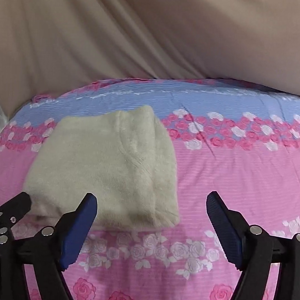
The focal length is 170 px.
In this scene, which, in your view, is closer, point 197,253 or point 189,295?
point 189,295

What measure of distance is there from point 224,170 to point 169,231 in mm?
162

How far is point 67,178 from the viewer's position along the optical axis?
0.233 metres

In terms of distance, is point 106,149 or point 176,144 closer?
point 106,149

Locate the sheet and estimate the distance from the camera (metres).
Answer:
(264, 175), 0.296 metres

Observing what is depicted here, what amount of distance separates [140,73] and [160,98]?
18.0 cm

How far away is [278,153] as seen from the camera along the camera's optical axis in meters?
0.326

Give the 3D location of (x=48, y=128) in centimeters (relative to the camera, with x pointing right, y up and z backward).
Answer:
(-31.6, 6.7, -47.5)

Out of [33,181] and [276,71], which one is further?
[276,71]

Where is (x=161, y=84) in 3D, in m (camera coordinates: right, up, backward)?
(0.040, 0.239, -0.602)

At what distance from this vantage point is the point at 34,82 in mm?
532

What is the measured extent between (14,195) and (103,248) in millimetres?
273

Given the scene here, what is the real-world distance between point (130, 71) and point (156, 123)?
0.371 meters

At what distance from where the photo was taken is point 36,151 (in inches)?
16.38

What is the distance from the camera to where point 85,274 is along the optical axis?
0.674ft

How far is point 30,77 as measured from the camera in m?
0.505

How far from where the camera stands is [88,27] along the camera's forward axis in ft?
1.466

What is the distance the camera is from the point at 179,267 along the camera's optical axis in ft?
0.683
